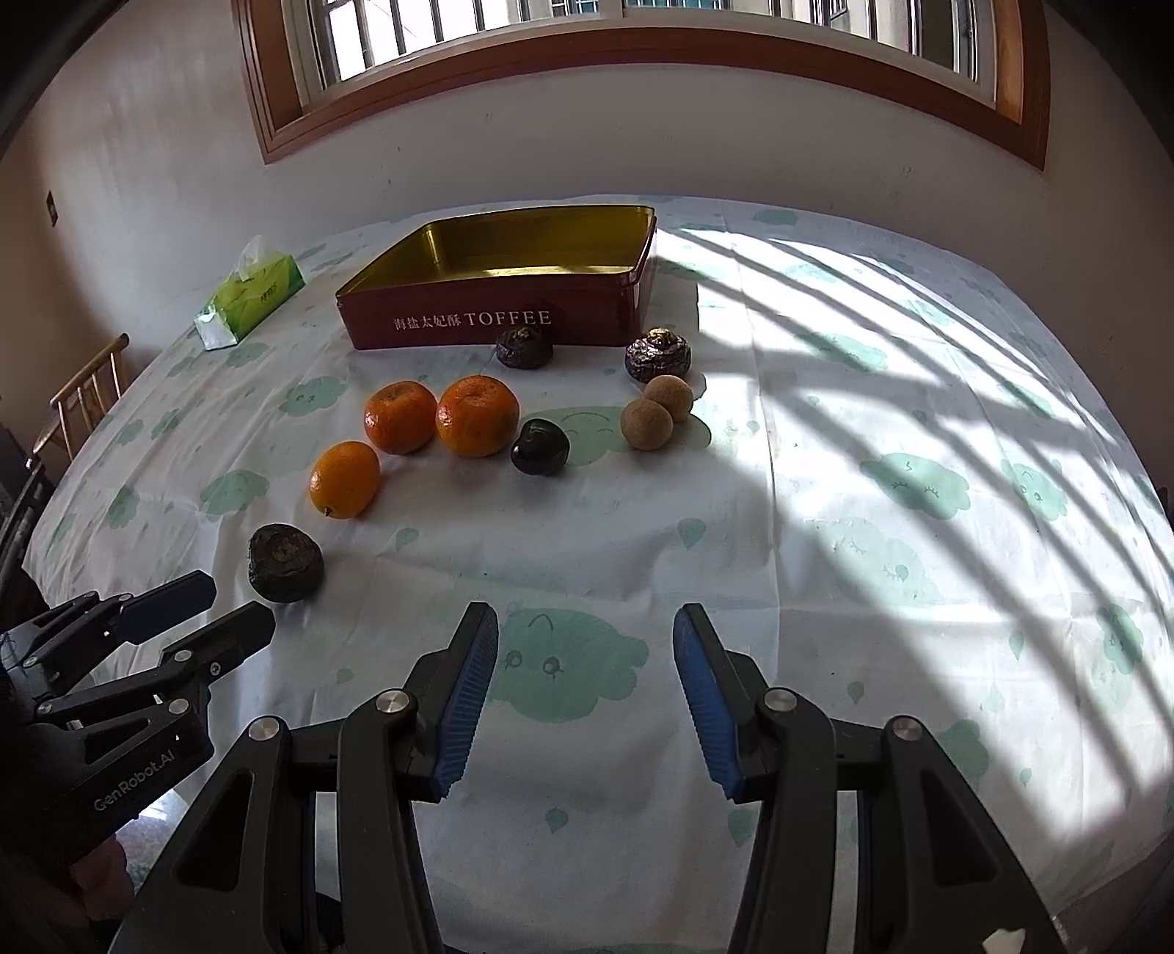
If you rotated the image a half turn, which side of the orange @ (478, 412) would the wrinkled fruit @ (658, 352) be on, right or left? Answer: left
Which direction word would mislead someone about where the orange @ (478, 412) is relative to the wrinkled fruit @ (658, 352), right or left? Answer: right
